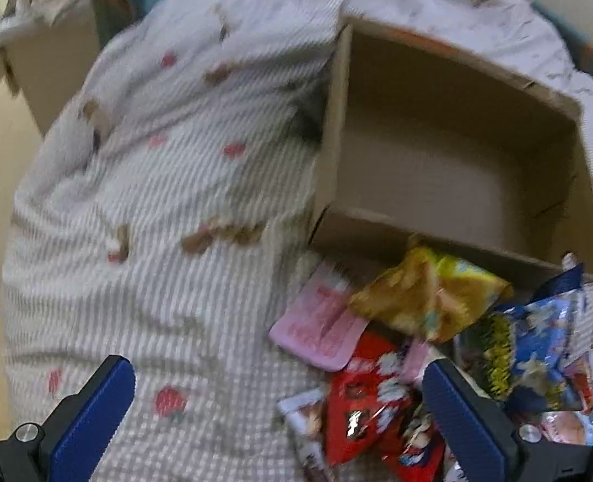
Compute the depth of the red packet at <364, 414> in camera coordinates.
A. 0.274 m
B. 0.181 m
B
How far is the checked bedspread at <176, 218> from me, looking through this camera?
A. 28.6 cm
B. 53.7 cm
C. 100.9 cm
A
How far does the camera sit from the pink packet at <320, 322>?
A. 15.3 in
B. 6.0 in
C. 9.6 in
C
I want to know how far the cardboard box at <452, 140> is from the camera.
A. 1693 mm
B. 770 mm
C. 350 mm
C
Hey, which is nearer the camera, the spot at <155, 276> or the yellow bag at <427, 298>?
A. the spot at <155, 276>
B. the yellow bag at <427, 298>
B
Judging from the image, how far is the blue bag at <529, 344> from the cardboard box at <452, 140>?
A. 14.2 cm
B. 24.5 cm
B
